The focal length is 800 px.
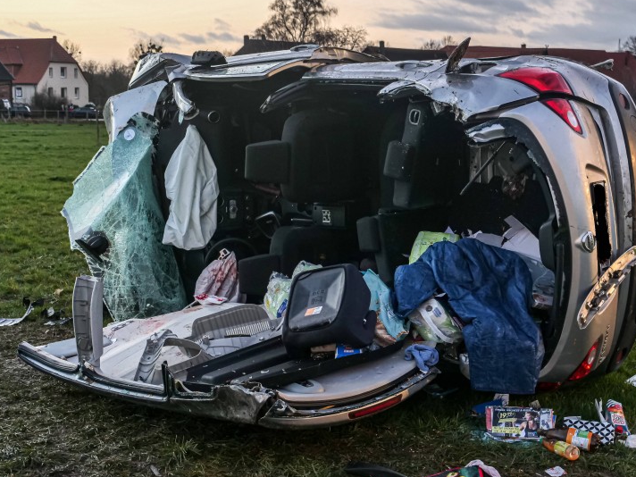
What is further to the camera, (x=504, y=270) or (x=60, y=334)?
(x=60, y=334)

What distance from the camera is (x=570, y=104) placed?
11.9 feet

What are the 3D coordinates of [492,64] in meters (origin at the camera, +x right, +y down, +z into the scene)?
(0.86, -0.86, 3.97)

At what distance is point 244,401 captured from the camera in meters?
3.25

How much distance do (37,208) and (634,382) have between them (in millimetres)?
8665

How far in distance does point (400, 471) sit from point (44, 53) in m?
74.6

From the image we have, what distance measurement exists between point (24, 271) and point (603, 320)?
526cm

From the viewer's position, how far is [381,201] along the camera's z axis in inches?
187

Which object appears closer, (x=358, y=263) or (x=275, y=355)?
(x=275, y=355)

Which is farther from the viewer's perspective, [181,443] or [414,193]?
[414,193]

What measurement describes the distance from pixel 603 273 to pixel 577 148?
0.58m

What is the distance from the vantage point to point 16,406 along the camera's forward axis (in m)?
4.07

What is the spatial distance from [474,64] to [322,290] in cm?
135

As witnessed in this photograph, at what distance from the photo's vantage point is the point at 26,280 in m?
6.84

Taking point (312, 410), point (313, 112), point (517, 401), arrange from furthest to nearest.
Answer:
point (313, 112), point (517, 401), point (312, 410)

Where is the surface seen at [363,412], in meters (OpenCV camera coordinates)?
(0.19, 0.74, 3.43)

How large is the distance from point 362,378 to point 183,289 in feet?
7.67

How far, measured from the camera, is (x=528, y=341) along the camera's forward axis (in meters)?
3.67

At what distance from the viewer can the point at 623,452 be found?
3.51 metres

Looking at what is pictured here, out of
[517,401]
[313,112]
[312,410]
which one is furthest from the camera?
[313,112]

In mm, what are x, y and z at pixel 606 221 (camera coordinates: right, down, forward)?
(1312, -75, 3630)

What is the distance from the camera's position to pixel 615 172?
12.1 ft

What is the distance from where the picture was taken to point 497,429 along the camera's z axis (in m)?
3.66
